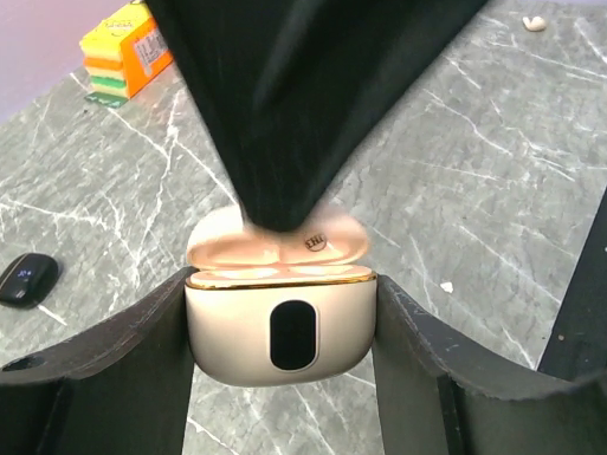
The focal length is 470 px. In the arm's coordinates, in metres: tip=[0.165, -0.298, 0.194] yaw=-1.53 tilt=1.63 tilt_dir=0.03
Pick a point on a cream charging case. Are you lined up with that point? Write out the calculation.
Cream charging case: pixel (282, 332)
Going straight down, the gripper lands at: (290, 283)
Gap right in the picture ~ 0.002 m
Gap up in the picture ~ -0.028 m
Picture right, in the arm's axes = (cos(yaw), sin(yaw)) = (cos(-1.53), sin(-1.53)) = (0.041, -0.999)
Picture up, in the arm's axes = (-sin(yaw), cos(yaw)) = (0.999, 0.041)
Move = gap right * picture right + gap up * picture up = 0.002 * (0.041, -0.999) + (-0.028) * (0.999, 0.041) = (-0.028, -0.003) m
Target = tip + move = (0.165, -0.298) + (-0.028, -0.003) = (0.137, -0.301) m
Distance to move = sqrt((-0.028)**2 + (-0.003)**2) = 0.028 m
Lined up (within 0.02 m)? 0.028 >= 0.02, so no
